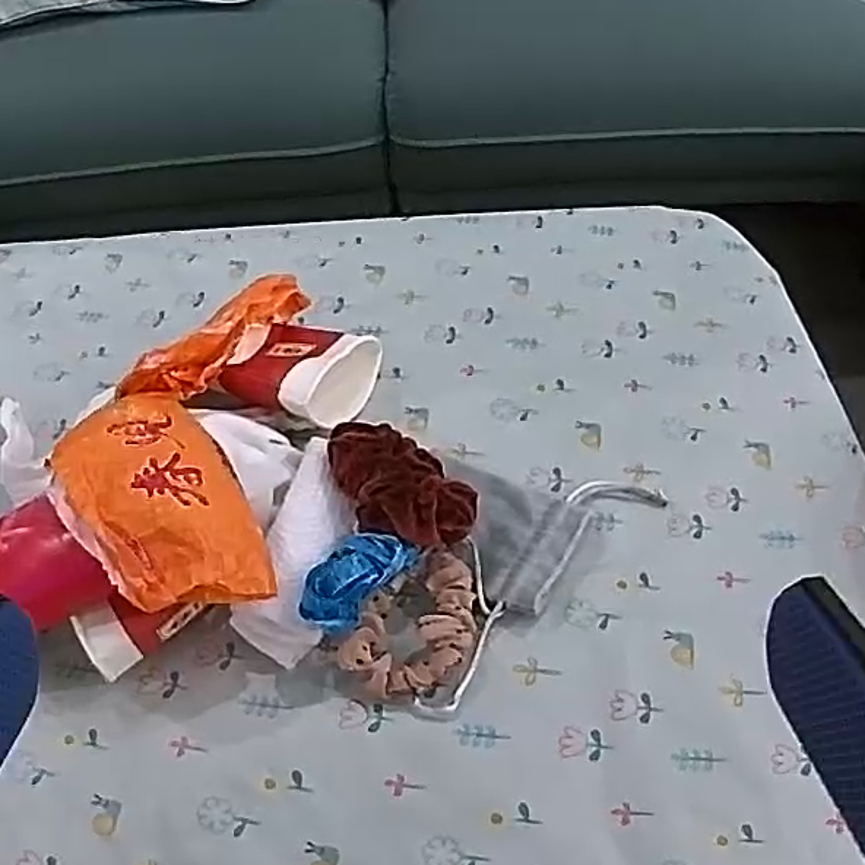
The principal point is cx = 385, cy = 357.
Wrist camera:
<question>Relative to the camera, what is the 3D location of the paper cup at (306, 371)? Give three values in cm along the axes x right, y down, z forward.</question>
<answer>[-4.8, 2.3, 47.9]</answer>
